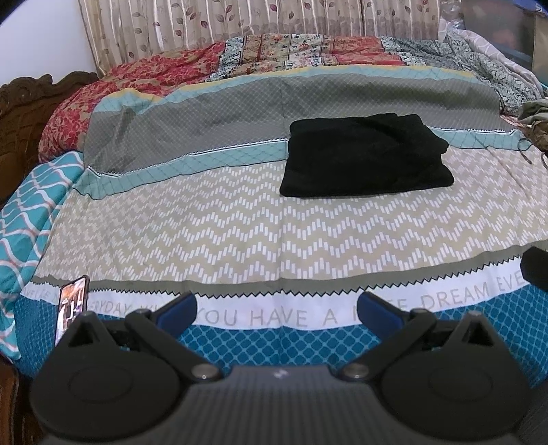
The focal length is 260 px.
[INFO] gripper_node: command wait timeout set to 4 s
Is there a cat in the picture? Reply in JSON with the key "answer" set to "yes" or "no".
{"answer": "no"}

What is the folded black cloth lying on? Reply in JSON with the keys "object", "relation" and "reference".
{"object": "folded black cloth", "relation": "on", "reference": "bed"}

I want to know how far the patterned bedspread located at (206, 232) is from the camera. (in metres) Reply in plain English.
0.350 m from the camera.

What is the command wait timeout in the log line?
4 s

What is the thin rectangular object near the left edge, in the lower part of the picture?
It looks like a phone with its screen facing up.

